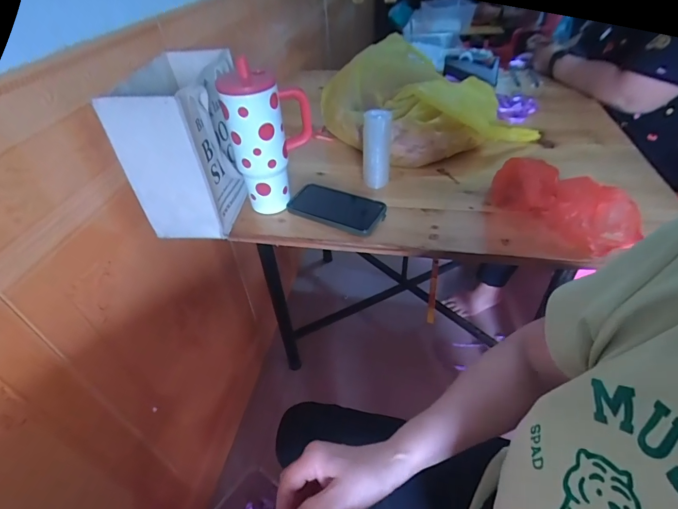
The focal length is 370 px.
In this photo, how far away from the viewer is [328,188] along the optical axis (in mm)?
670

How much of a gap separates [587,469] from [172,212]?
1.879 ft

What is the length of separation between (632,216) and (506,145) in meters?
0.31

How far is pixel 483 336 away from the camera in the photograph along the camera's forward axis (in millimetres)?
1109

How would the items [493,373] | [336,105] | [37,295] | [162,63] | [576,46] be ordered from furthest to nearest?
1. [576,46]
2. [336,105]
3. [162,63]
4. [37,295]
5. [493,373]

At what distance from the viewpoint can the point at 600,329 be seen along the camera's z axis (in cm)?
24.9

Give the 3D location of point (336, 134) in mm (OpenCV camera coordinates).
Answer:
(-6, -273, 842)

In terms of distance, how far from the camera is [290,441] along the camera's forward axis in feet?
2.09

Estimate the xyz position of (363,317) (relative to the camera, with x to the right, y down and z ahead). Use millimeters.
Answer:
(96, 247, 1443)

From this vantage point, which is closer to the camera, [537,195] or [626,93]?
[537,195]

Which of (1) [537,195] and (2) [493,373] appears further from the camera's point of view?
(1) [537,195]

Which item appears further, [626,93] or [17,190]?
[626,93]

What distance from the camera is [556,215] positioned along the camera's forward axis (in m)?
0.55

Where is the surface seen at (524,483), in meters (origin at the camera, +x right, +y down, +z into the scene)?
(0.138, 0.169, 0.274)

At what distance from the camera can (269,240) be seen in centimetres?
61.1

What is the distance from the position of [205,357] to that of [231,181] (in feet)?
1.44

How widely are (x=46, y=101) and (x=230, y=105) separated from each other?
0.21 meters

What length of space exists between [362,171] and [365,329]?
2.785 feet

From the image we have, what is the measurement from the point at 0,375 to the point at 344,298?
1231 millimetres

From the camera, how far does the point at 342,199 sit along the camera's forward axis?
0.65 meters

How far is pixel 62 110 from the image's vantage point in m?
0.46

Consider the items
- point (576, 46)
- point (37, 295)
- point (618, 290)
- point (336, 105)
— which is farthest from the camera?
point (576, 46)

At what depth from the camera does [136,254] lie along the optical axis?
0.67 metres
